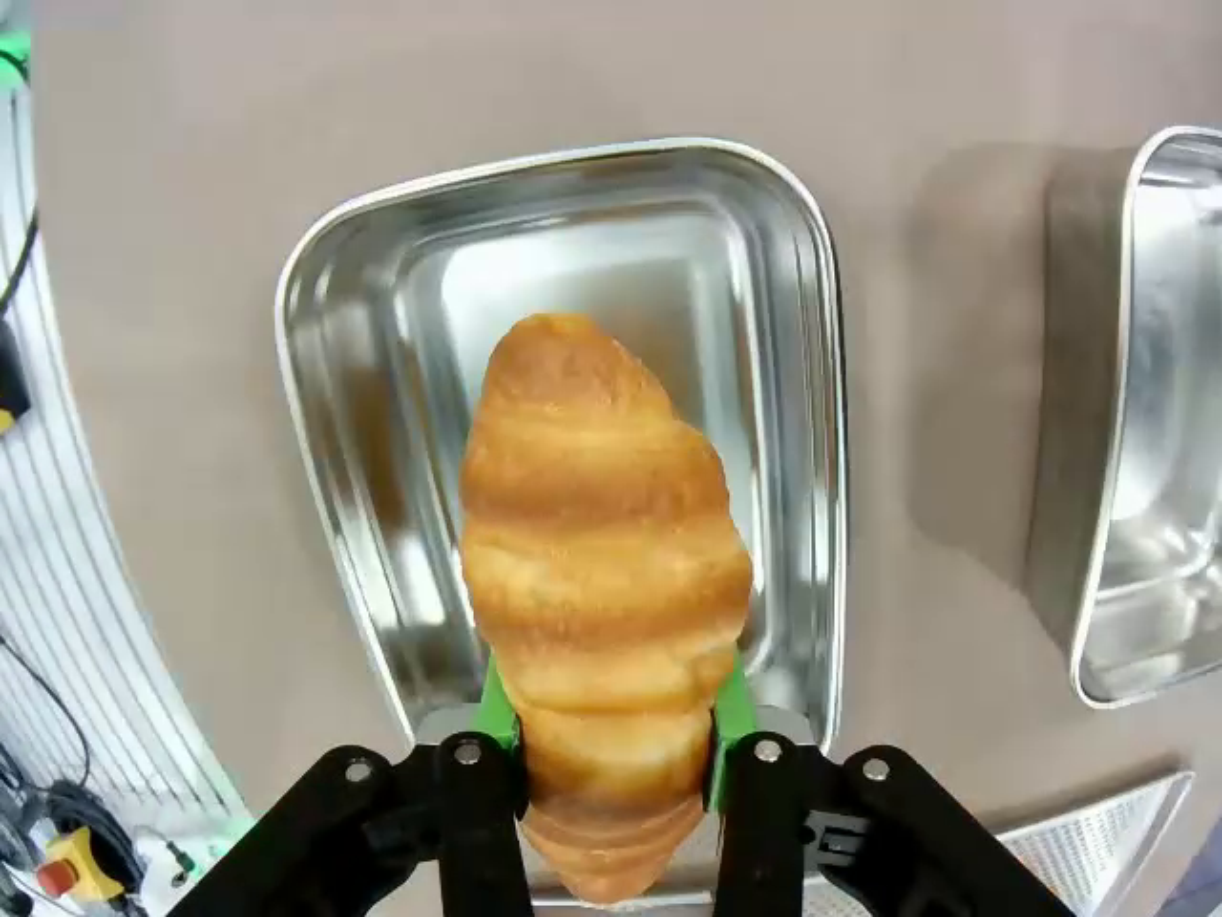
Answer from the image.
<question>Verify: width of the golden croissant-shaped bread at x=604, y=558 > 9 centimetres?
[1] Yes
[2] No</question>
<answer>2</answer>
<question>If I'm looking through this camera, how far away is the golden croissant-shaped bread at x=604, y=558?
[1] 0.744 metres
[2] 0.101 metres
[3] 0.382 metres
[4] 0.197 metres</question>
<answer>2</answer>
